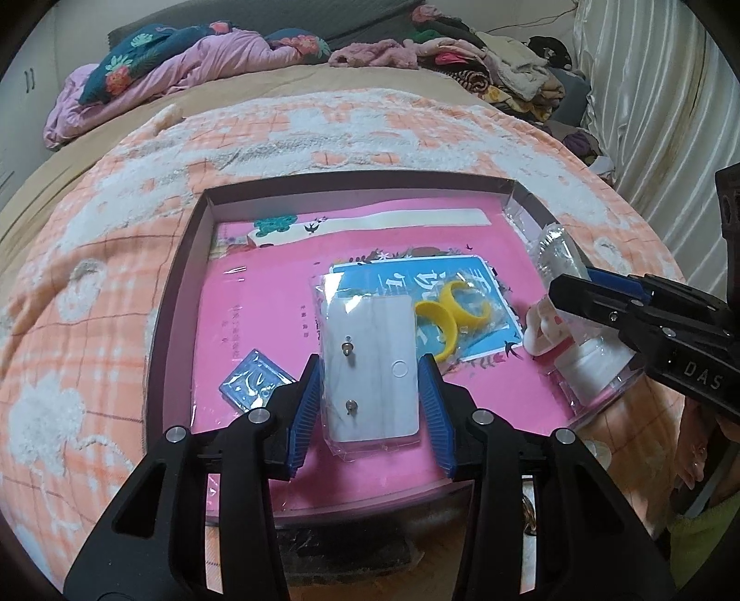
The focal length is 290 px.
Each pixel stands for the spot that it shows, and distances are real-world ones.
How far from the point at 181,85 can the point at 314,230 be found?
4.246ft

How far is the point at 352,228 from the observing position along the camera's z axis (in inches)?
8.93

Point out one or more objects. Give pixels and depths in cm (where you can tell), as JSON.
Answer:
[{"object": "blue card", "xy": [407, 278], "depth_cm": 19.5}, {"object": "shallow box", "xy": [178, 296], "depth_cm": 14.3}, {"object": "small blue packet", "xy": [253, 379], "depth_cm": 12.0}, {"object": "white earring card", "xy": [370, 365], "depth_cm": 11.1}, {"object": "bagged yellow ring", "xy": [456, 312]}]

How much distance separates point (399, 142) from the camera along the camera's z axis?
14.54 inches

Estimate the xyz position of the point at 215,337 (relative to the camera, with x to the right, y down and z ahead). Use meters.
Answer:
(-0.094, 0.026, 0.155)

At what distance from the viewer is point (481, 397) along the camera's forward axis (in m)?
0.149

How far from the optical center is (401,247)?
21.7cm

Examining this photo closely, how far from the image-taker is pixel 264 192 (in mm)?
213

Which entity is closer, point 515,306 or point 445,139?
point 515,306

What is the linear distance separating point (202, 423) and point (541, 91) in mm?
1916

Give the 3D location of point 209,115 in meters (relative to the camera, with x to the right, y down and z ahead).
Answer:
(-0.341, -0.383, 0.449)

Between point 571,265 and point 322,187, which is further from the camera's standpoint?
point 322,187

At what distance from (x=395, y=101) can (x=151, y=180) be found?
20.73 inches

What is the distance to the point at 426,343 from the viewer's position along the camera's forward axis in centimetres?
16.5

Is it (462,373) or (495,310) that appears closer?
(462,373)

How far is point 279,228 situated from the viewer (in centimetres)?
22.1

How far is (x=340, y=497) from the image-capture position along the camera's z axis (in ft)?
0.365

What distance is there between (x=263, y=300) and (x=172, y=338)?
65mm
